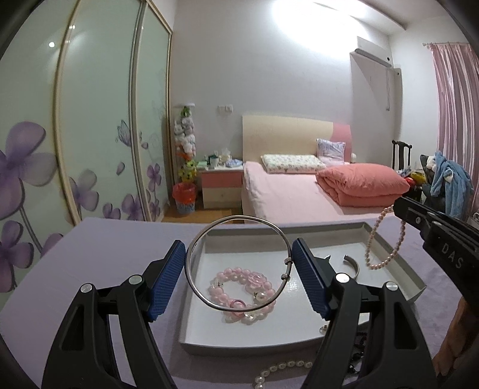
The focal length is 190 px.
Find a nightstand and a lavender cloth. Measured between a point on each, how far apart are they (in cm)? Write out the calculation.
Nightstand: pixel (221, 184), depth ~ 195.5 cm
Lavender cloth: pixel (102, 251), depth ~ 27.4 cm
Gap in the image plane ~ 23.4 cm
Depth gap = 195.5 - 27.4 = 168.1 cm
Total distance = sqrt(gap in the image plane**2 + depth gap**2) = sqrt(23.4**2 + 168.1**2) = 169.7 cm
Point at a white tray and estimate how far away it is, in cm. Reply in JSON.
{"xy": [293, 326], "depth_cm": 16.8}
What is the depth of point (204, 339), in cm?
15.2
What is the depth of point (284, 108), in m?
1.998
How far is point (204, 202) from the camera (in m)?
2.031
